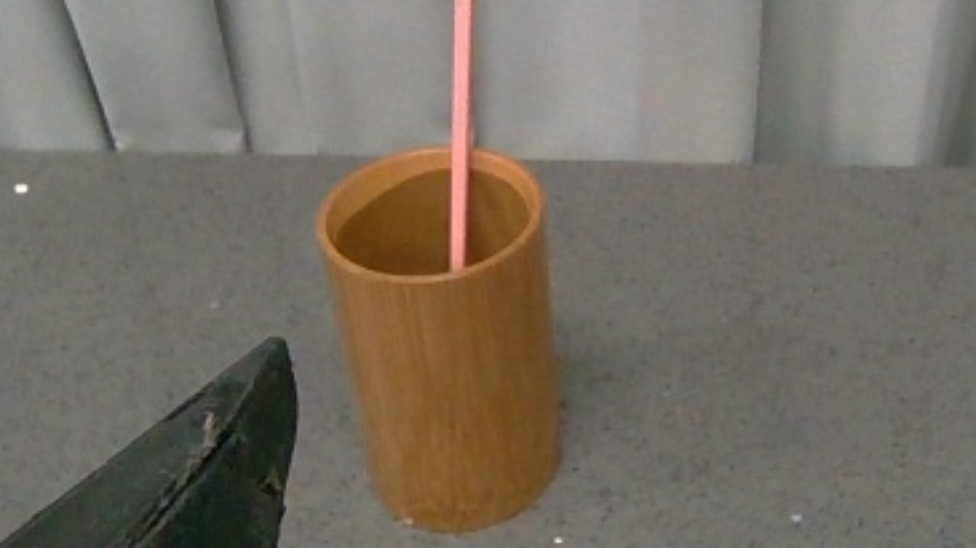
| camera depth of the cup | 37.2 centimeters |
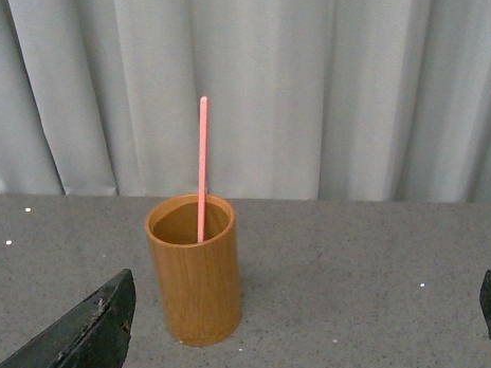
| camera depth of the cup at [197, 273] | 36.5 centimeters |
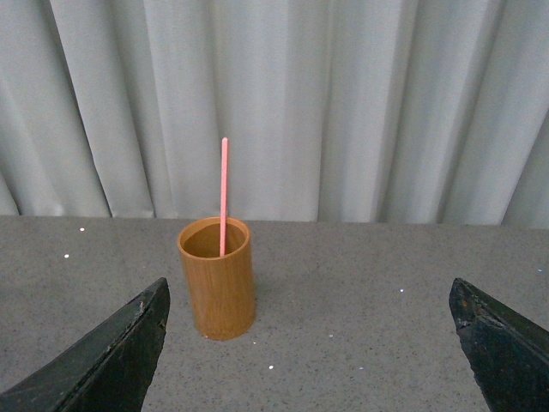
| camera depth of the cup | 36.6 centimeters |
